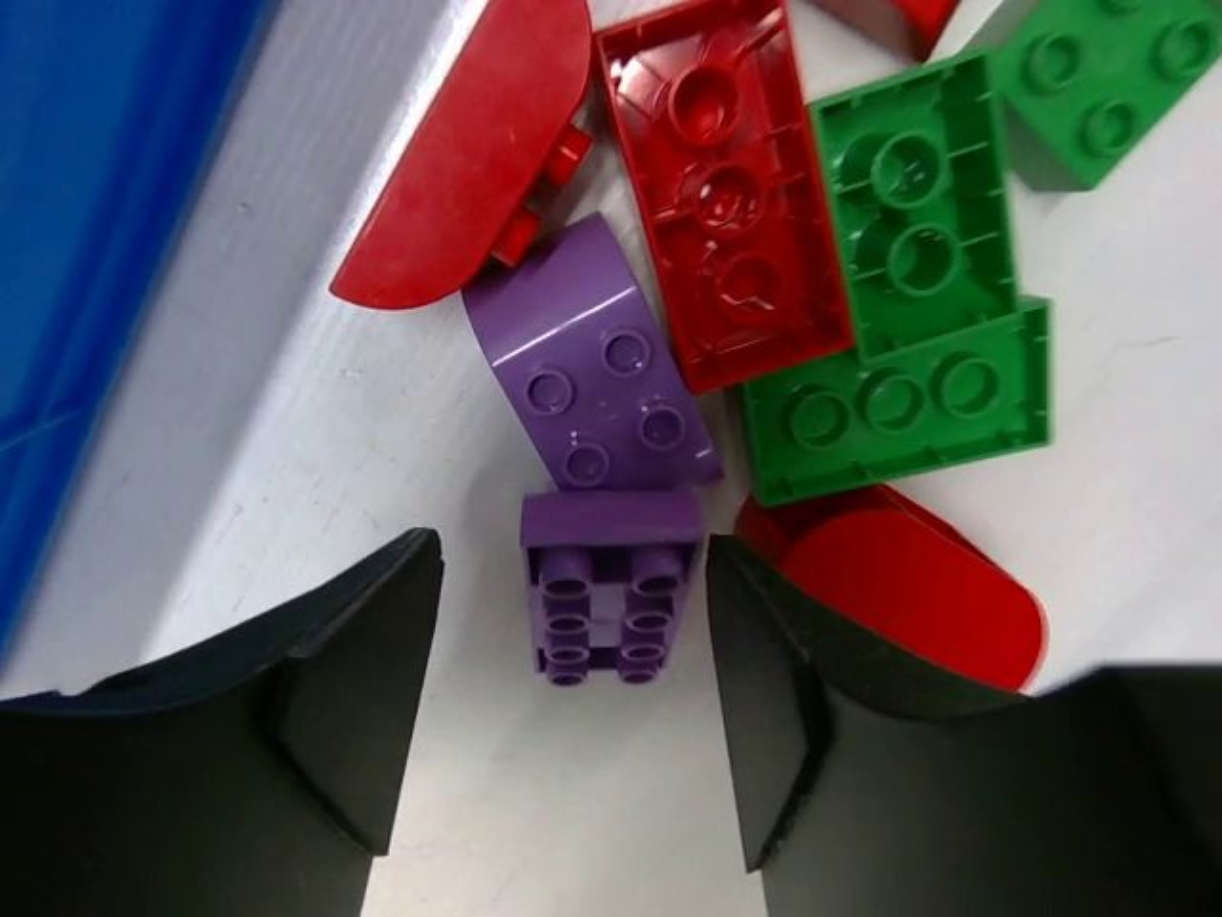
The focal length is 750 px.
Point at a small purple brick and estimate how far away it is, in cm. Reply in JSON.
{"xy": [566, 325], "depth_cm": 13.8}
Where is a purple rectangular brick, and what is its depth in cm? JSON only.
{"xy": [613, 554], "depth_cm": 13.7}
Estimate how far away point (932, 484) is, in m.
0.174
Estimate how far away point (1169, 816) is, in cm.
3.1
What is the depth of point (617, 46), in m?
0.122
